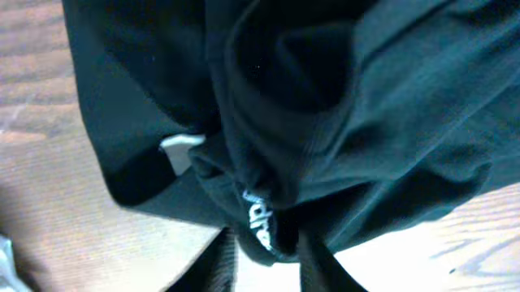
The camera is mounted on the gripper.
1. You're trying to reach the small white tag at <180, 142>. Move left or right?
Left
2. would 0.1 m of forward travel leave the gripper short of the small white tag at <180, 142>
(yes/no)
No
